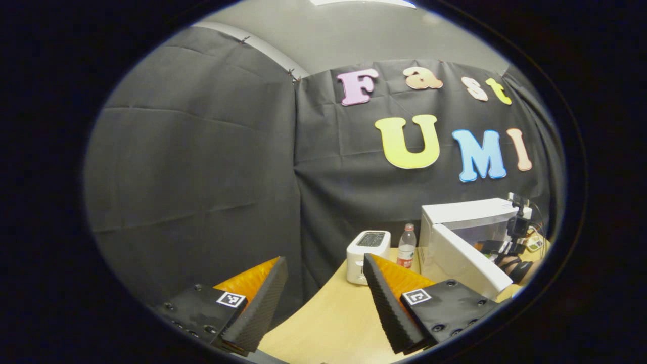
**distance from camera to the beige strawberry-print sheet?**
not in the image

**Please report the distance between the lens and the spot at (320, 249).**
37.4 inches

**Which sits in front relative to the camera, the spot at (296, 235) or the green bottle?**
green bottle not found

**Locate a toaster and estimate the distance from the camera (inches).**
(368, 248), 18.7 inches

